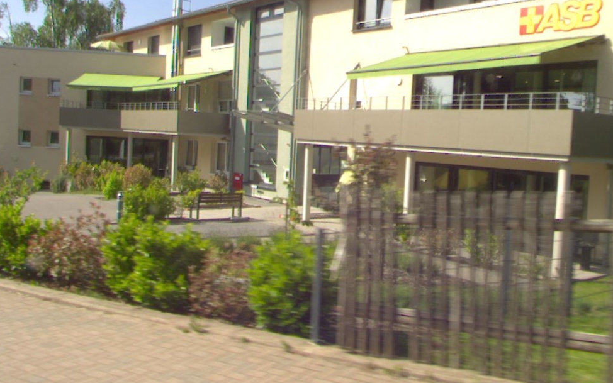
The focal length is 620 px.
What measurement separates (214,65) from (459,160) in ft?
55.1

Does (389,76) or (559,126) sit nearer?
(559,126)

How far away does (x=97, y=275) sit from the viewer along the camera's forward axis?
758 cm

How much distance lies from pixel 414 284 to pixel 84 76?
1140 inches

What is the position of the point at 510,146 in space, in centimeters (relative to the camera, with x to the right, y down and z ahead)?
(473, -100, 1405)

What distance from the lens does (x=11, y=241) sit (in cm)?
874

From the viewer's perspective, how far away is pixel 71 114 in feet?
111

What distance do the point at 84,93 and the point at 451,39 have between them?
81.0 ft

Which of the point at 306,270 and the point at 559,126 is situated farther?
the point at 559,126

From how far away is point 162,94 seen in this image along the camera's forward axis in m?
36.8

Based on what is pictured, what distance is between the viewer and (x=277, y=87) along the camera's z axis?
3061 centimetres

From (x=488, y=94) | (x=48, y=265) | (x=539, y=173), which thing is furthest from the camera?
(x=488, y=94)

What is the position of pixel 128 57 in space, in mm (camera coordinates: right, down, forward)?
(-10301, -7517, 36483)

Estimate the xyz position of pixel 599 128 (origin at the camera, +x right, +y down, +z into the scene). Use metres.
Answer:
(6.58, -1.35, 13.46)

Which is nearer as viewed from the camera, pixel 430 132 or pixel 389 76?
pixel 430 132

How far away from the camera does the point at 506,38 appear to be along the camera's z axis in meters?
17.6

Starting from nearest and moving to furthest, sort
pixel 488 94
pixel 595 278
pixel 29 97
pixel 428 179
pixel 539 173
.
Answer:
pixel 595 278, pixel 539 173, pixel 428 179, pixel 488 94, pixel 29 97

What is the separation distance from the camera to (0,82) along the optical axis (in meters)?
36.7

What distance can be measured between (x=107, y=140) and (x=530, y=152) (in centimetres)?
2883

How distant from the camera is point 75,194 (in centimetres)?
2985

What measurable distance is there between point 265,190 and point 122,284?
20552 mm

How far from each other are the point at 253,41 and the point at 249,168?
565 centimetres

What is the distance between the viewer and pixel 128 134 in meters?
36.9
